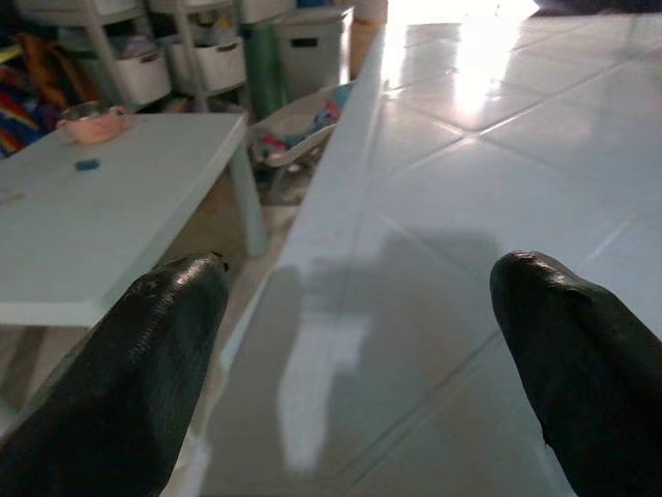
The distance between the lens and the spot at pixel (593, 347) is 2.6 inches.
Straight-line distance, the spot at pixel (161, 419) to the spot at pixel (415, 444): 2.9 inches.
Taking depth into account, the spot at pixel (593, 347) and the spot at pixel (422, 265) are 4.5 inches apart.
